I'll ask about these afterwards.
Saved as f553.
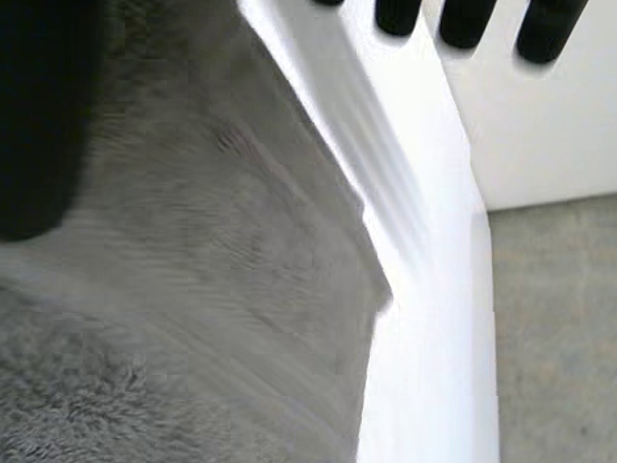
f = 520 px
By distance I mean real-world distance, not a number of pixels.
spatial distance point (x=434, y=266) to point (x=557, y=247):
41cm
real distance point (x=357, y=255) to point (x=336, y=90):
10cm
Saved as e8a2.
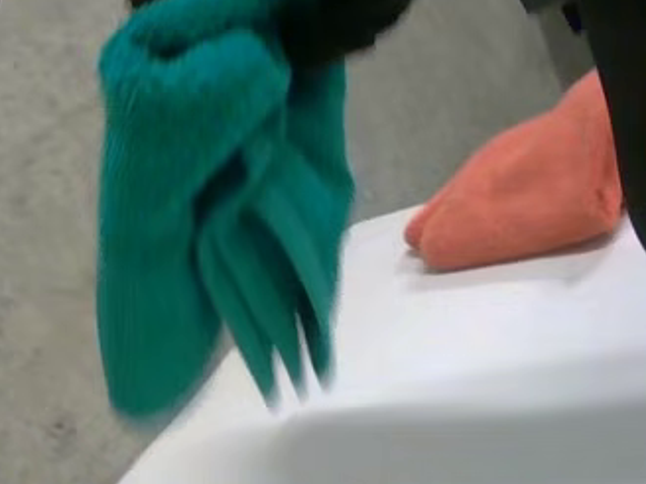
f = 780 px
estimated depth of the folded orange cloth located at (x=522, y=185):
65cm
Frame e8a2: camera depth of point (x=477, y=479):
46cm
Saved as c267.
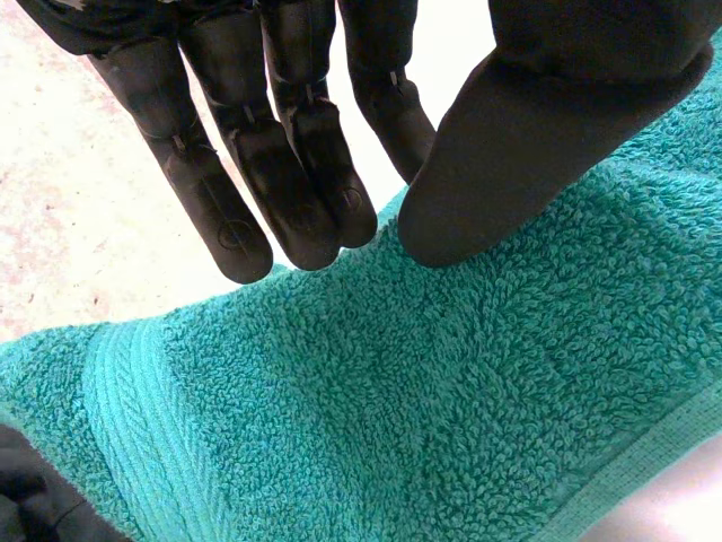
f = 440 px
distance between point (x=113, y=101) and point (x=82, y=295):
24cm
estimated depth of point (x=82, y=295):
54cm
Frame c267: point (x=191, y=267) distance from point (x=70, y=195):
16cm
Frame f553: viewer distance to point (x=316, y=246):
27cm
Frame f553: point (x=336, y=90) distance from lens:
31cm
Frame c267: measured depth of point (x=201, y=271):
61cm
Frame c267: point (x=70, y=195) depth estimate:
53cm
